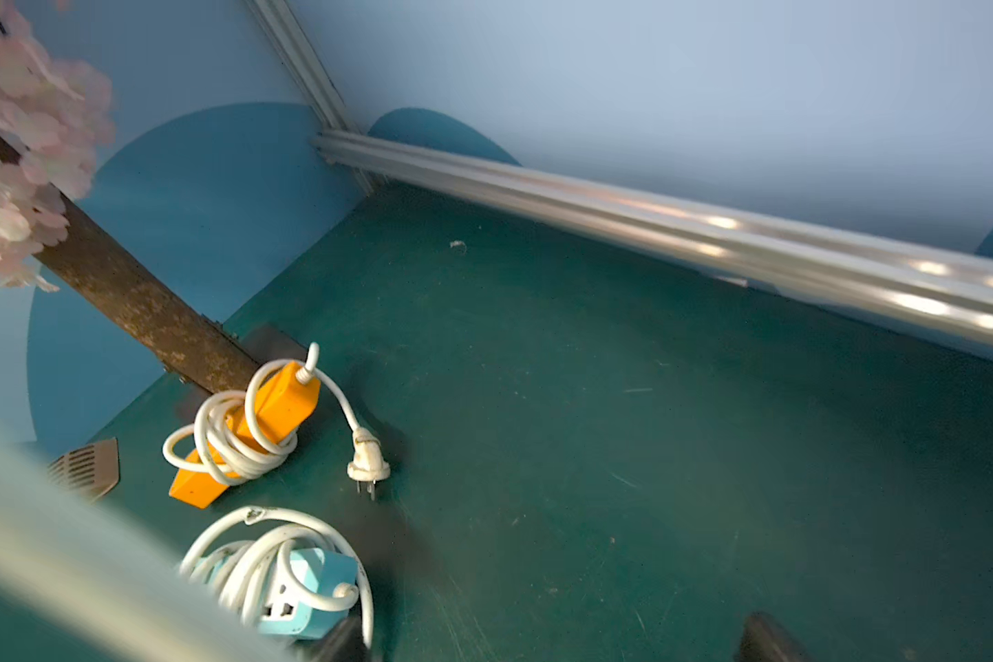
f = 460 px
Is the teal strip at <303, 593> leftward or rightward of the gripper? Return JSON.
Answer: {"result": "left"}
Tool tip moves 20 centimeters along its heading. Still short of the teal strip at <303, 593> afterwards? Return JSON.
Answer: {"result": false}
